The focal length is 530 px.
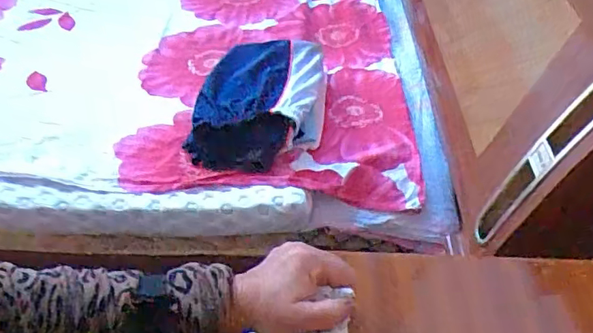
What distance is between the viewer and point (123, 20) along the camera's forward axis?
46.39 inches

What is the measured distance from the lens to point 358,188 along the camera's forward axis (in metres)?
0.825

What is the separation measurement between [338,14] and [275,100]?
1.447 feet

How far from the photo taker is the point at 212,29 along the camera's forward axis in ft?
3.763

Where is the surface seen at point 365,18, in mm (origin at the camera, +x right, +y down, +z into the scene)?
(154, -332, 1188)

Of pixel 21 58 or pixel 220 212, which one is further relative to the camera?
pixel 21 58

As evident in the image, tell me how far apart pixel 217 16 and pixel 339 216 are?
0.610 metres

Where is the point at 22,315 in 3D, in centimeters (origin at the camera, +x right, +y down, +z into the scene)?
(-18.3, 10.0, 35.7)

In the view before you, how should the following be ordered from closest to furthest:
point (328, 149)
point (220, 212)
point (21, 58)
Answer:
point (220, 212), point (328, 149), point (21, 58)

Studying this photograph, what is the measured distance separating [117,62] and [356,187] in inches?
21.89

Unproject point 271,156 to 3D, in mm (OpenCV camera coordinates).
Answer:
(-39, -15, 824)

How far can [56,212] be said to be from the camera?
780mm

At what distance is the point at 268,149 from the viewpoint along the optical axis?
2.723ft

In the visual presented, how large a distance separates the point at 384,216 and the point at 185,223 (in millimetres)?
300

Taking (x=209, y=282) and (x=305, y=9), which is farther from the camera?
(x=305, y=9)

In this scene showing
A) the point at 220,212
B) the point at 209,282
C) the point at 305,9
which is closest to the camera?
the point at 209,282

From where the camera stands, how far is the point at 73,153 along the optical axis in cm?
85.2

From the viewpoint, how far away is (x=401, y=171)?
0.843 metres

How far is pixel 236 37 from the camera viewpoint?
107.6cm

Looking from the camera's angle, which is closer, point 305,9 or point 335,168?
point 335,168

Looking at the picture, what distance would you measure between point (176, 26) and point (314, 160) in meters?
0.558

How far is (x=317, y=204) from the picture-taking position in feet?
2.651

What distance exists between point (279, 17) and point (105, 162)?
0.520m
